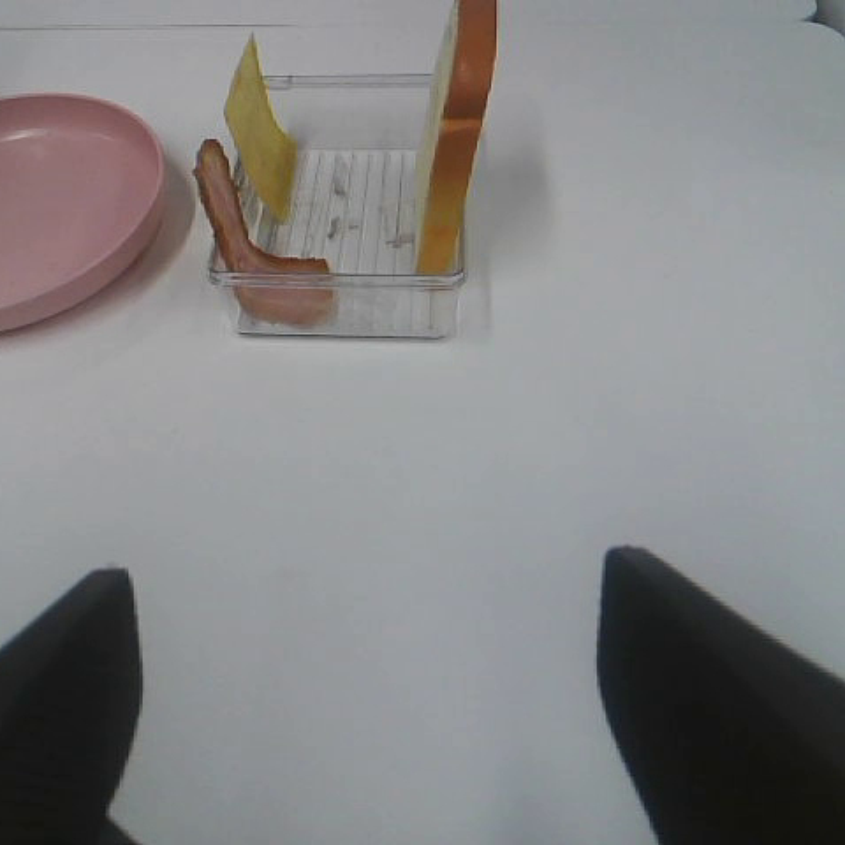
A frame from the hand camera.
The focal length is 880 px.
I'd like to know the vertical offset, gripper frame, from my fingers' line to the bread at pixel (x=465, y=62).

up: 0.073 m

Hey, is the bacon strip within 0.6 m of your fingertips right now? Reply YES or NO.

YES

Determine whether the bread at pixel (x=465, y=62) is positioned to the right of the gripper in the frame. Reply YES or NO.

YES

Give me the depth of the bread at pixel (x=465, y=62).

0.410 m

